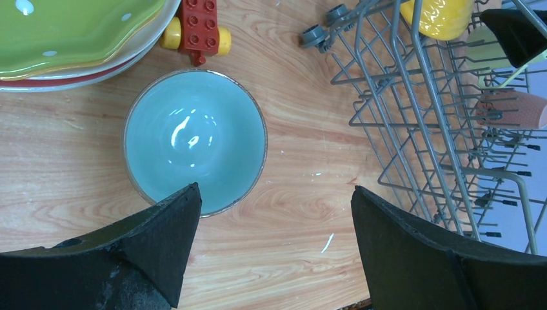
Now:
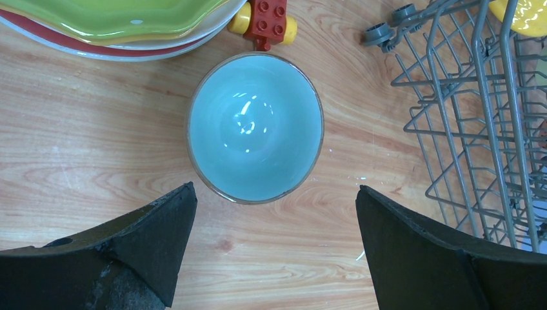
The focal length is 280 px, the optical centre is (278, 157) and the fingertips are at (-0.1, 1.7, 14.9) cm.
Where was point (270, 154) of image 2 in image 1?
[217, 166]
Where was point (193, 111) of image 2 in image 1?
[128, 132]
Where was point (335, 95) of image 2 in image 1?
[280, 98]
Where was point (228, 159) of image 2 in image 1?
[173, 176]
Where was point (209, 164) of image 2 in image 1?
[154, 183]
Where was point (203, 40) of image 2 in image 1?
[134, 60]
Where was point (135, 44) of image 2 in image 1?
[56, 73]
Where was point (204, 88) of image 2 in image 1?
[138, 108]
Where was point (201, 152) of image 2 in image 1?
[143, 172]
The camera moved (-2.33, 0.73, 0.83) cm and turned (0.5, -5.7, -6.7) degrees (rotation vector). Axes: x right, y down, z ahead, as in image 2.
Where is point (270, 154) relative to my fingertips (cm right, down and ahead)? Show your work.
Match in image 1: (217, 166)
Lens distortion: small
Corrected for the turn = (217, 166) rotated by (-0.5, 5.7, 6.7) degrees = (245, 163)
Disparity in x = 245 - 270 = -25 px
Pixels from centre = 245 - 278 = -33 px
Depth = (focal length * move right - pixels from centre * move ahead) / disparity = (280 * (-2.33) - (-33) * 0.83) / (-25) = (-652.4 - (-27.39)) / (-25) = -625.01 / (-25) = 25.0 cm
Right of the camera = (x - centre x) * depth / focal length = (270 - 278) * 25.0 / 280 = -0.7 cm
Down from the camera = (y - centre y) * depth / focal length = (154 - 157) * 25.0 / 280 = -0.3 cm
From the fingertips = (right, down, depth) - fingertips = (-0.7, -0.3, 25.0) - (-0.1, 1.7, 14.9) = (-0.6, -2.0, 10.1) cm
If I closed now, would that point be between the fingertips? no
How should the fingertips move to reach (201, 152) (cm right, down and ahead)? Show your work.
Match in image 1: (143, 172)
Lens distortion: small
Corrected for the turn = (143, 172) rotated by (-0.5, 5.7, 6.7) degrees = (175, 160)
Disparity in x = 175 - 201 = -26 px
Pixels from centre = 175 - 278 = -103 px
Depth = (focal length * move right - pixels from centre * move ahead) / disparity = (280 * (-2.33) - (-103) * 0.83) / (-26) = (-652.4 - (-85.49)) / (-26) = -566.91 / (-26) = 21.8 cm
Right of the camera = (x - centre x) * depth / focal length = (201 - 278) * 21.8 / 280 = -6.0 cm
Down from the camera = (y - centre y) * depth / focal length = (152 - 157) * 21.8 / 280 = -0.4 cm
From the fingertips = (right, down, depth) - fingertips = (-6.0, -0.4, 21.8) - (-0.1, 1.7, 14.9) = (-5.9, -2.1, 6.9) cm
If I closed now, would that point be between the fingertips? no
